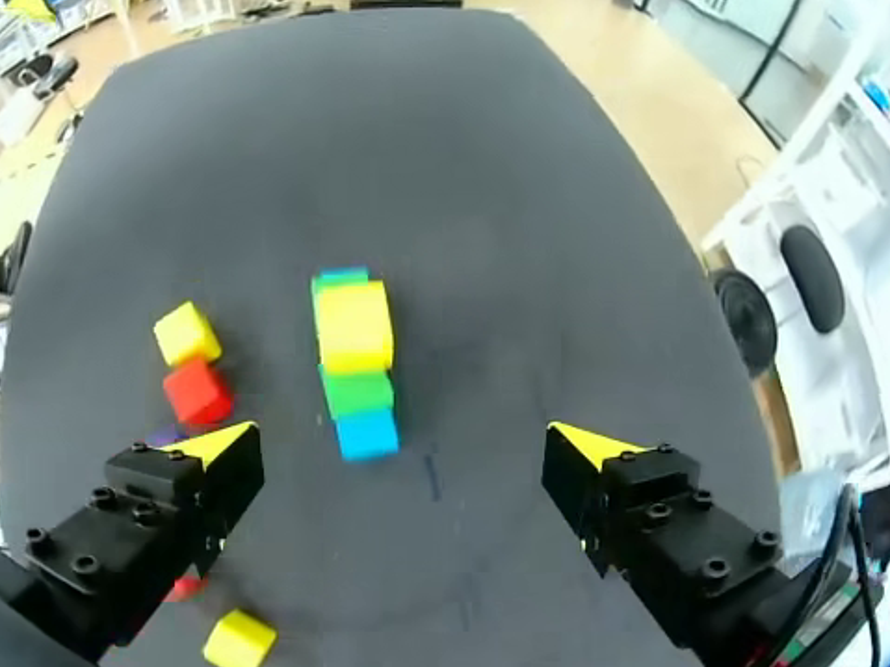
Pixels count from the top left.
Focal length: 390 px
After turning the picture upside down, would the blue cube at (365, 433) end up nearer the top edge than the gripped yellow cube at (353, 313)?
yes

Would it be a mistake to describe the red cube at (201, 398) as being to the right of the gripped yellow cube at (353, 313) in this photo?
yes

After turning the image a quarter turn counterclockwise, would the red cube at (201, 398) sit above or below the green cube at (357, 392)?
below

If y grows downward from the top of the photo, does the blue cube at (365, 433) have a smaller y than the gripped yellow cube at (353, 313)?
no

